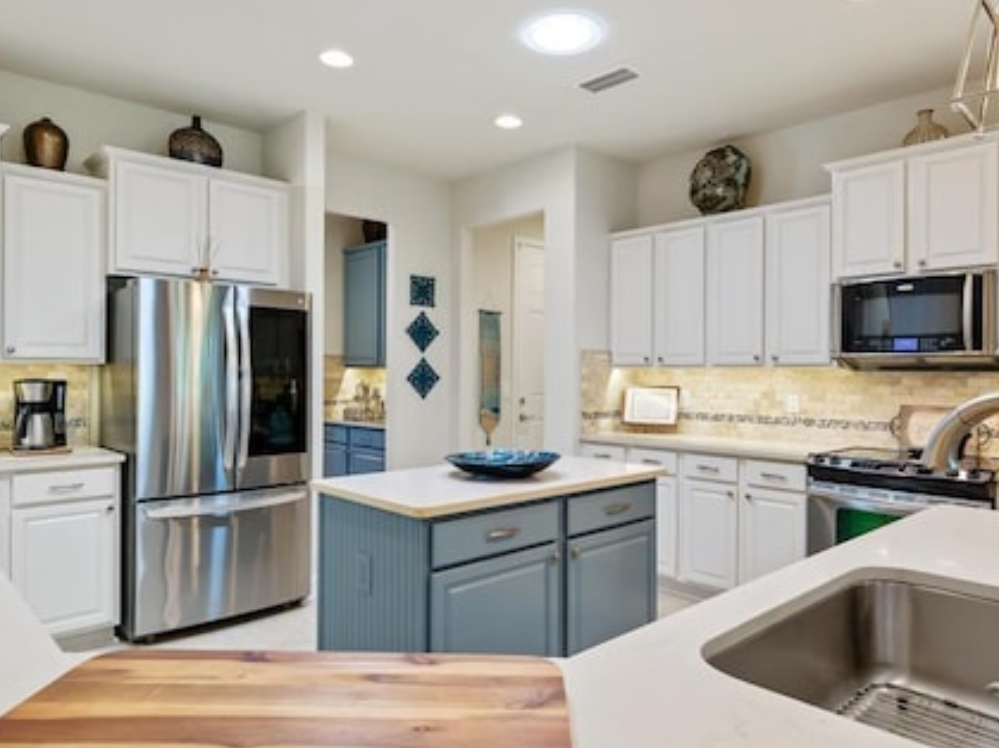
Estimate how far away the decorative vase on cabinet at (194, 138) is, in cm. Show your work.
Edges: (166, 148), (222, 148)
Physical size ≈ 30.5 cm
Size in pixels = 222 − 166 = 56 px
Focal length ≈ 710 px
Depth = focal length × physical size ÷ size in pixels = 710 × 30.5 ÷ 56 = 386.7 cm
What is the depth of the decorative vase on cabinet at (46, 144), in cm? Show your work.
Edges: (46, 116), (46, 169)
Physical size ≈ 25.3 cm
Size in pixels = 169 − 116 = 53 px
Depth = focal length × physical size ÷ size in pixels = 710 × 25.3 ÷ 53 = 338.9 cm
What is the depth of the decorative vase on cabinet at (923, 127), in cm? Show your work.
Edges: (905, 134), (951, 134)
Physical size ≈ 22.5 cm
Size in pixels = 951 − 905 = 46 px
Depth = focal length × physical size ÷ size in pixels = 710 × 22.5 ÷ 46 = 347.3 cm
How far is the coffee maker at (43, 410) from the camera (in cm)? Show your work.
Edges: (39, 378), (39, 451)
Physical size ≈ 34.5 cm
Size in pixels = 451 − 378 = 73 px
Depth = focal length × physical size ÷ size in pixels = 710 × 34.5 ÷ 73 = 335.5 cm
